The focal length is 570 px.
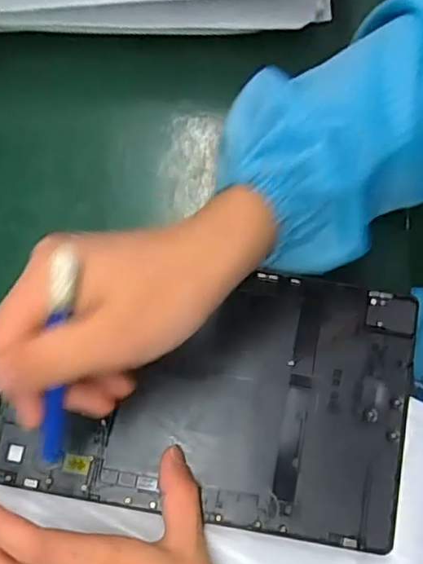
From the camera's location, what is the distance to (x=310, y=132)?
0.268 meters

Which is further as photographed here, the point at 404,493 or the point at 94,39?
the point at 94,39

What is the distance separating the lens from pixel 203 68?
0.440 metres

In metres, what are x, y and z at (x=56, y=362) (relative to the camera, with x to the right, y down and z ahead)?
(-0.063, 0.033, 0.231)

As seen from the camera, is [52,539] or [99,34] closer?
[52,539]

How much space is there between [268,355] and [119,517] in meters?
0.129

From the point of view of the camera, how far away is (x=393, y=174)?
0.307 metres

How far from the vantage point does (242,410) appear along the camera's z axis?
0.330m

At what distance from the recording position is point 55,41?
42.8 cm

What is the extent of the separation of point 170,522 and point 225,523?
3.6 centimetres

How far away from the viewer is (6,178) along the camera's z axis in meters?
0.390

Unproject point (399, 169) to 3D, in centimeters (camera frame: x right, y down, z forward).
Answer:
(9.9, -5.6, 31.1)

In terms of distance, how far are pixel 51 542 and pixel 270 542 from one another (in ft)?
0.387

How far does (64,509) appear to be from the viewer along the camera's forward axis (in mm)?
306

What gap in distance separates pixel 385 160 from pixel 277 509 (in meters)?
0.193

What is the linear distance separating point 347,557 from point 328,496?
34 millimetres

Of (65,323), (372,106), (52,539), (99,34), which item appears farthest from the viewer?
(99,34)

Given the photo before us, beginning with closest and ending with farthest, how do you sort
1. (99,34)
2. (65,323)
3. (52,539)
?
(65,323), (52,539), (99,34)

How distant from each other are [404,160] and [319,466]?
17.1 centimetres

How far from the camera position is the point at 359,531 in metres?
0.300

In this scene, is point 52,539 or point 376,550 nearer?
point 52,539

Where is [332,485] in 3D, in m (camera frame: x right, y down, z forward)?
(0.069, 0.116, 0.311)

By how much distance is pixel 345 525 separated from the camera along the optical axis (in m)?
0.302
